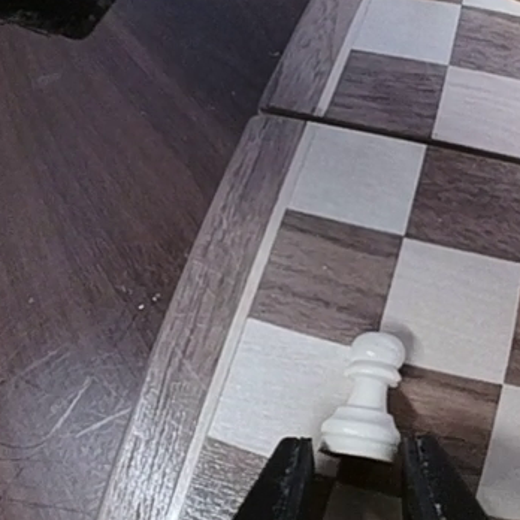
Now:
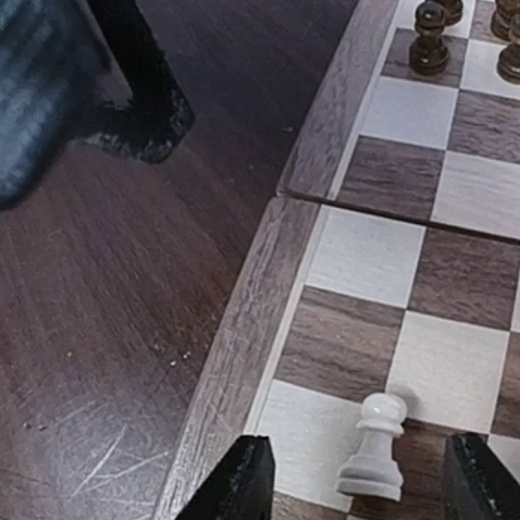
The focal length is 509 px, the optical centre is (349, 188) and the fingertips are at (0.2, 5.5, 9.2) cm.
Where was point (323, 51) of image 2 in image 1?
out of view
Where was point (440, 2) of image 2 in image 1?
out of view
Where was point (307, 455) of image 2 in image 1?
[286, 408]
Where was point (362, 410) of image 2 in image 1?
[352, 353]
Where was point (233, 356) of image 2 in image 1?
[203, 291]
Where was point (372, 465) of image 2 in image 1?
[363, 419]
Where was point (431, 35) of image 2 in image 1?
out of view
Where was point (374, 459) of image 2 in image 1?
[366, 412]
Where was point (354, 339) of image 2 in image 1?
[344, 271]
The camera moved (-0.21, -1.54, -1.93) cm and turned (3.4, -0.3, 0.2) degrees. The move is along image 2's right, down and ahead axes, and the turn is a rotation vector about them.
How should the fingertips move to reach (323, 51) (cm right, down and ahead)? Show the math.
In image 1: out of view, so can't triangulate
Depth by eye ≈ 23.7 cm
Right of the camera ≈ -1.3 cm
Down from the camera ≈ -6.5 cm
Offset = (right, down, depth) - fingertips = (-1.3, -6.5, 23.7) - (0.2, 5.5, 9.2) = (-1.5, -12.0, 14.5) cm
Between the fingers? no
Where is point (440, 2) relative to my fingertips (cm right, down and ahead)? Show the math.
In image 1: out of view, so can't triangulate
Depth by eye ≈ 19.9 cm
Right of the camera ≈ 3.7 cm
Down from the camera ≈ -7.7 cm
Offset = (right, down, depth) - fingertips = (3.7, -7.7, 19.9) - (0.2, 5.5, 9.2) = (3.5, -13.2, 10.7) cm
Between the fingers? no
